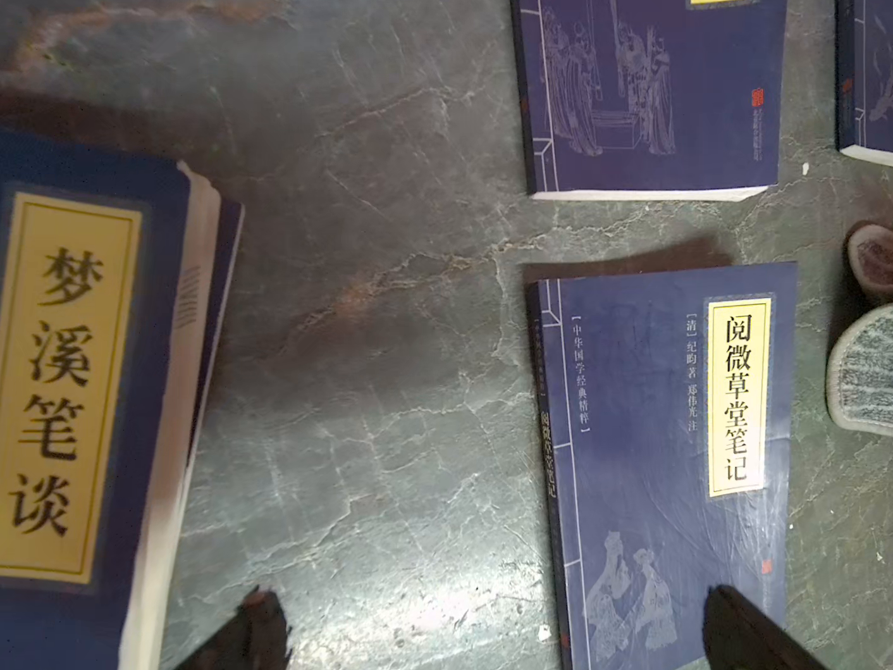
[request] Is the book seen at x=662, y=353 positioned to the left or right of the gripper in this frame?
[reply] The book seen at x=662, y=353? right.
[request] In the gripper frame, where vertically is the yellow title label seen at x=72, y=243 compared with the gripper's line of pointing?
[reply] Looks like 6.5 cm up.
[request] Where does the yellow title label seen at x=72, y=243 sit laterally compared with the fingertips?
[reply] 11.0 cm left, roughly.
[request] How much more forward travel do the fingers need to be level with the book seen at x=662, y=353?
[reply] 12.5 cm in the pointing direction.
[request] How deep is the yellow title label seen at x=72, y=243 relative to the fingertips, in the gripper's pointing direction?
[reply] Looks like 5.0 cm.
